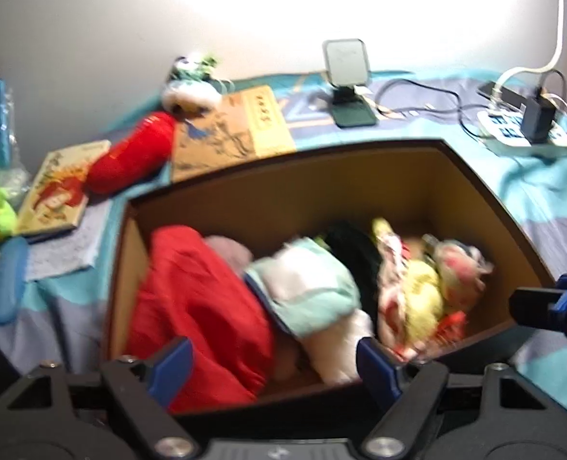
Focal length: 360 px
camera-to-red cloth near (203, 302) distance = 0.244 meters
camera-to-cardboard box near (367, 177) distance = 0.357 meters
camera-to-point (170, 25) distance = 0.543 meters
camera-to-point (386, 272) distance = 0.293 meters
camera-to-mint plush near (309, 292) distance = 0.250 meters
